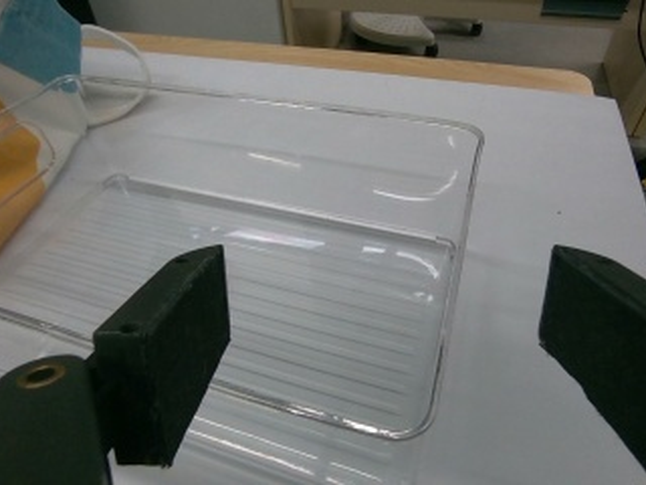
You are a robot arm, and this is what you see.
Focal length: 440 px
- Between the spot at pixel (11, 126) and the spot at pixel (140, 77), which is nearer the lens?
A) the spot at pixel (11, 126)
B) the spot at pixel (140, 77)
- A)
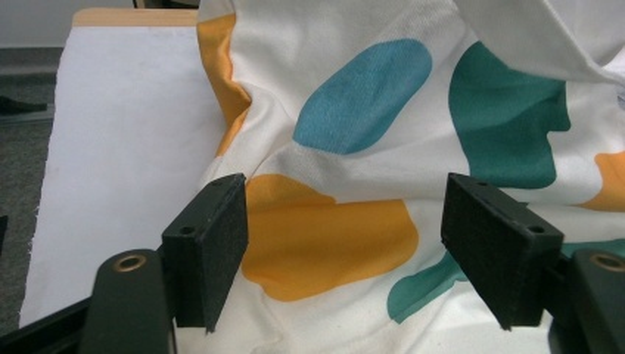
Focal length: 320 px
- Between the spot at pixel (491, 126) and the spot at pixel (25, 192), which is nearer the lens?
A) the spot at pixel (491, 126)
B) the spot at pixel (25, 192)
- A)
